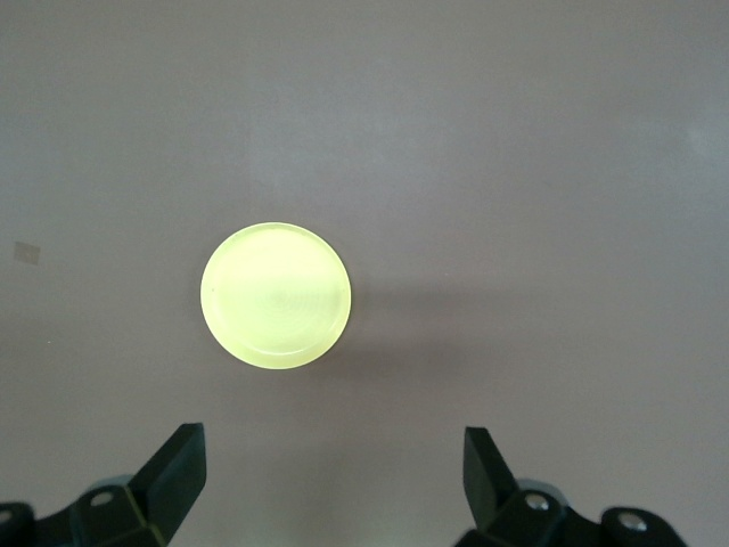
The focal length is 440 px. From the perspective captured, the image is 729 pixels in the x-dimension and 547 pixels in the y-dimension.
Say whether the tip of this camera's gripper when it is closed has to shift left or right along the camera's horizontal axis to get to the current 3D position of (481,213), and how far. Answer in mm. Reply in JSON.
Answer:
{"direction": "right", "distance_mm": 154}

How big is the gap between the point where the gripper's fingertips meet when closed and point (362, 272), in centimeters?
40.2

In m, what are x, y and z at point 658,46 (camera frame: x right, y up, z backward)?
(0.353, 0.278, -0.529)

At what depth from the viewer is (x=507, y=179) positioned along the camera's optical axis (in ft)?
1.80

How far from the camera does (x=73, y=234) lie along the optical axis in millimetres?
544

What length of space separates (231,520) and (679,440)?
0.63 m

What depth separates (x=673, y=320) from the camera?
58.0 cm

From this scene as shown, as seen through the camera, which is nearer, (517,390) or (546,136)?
(546,136)

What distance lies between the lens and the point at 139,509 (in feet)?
0.36

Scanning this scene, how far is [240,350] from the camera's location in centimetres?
56.2

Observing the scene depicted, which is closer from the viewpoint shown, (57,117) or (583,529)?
(583,529)

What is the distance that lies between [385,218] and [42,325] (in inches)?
18.10

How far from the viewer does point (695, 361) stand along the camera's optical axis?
0.59 metres

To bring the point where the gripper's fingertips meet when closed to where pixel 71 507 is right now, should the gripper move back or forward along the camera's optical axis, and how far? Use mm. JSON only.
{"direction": "back", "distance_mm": 62}

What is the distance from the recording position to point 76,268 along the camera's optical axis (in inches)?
21.67

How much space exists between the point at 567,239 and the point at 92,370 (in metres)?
0.64

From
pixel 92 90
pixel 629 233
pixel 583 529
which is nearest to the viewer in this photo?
pixel 583 529

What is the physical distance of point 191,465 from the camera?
0.458 ft

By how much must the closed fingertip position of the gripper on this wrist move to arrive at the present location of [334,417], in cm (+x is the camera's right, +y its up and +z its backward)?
(-3.3, -13.0, -42.5)

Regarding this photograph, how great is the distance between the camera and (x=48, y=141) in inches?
20.78

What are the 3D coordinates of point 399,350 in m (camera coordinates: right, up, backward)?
(0.042, -0.098, -0.577)

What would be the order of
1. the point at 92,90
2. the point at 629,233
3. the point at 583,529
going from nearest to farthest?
1. the point at 583,529
2. the point at 92,90
3. the point at 629,233

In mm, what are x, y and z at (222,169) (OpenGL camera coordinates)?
(-177, 130, -538)

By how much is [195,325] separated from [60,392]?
0.20 m

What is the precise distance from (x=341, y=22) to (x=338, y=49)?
3.1 cm

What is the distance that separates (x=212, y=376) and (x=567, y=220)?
501 millimetres
